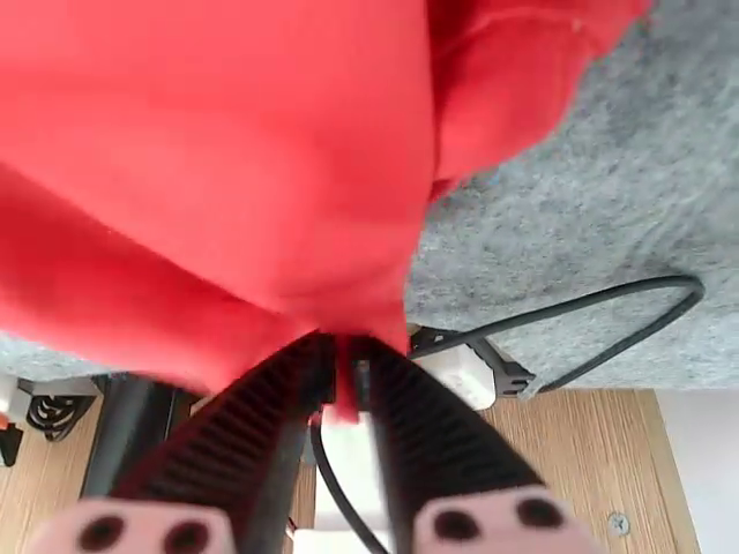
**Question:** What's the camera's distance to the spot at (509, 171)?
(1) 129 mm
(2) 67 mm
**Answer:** 1

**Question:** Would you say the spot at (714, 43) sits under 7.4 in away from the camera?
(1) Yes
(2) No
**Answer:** 1

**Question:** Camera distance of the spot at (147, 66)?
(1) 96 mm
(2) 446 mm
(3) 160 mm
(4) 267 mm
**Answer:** 1

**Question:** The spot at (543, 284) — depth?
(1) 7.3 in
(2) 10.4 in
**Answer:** 1

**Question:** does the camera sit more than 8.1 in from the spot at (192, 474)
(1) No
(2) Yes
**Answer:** 1

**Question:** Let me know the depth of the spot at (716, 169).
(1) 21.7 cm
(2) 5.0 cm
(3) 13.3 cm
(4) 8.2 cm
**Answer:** 3

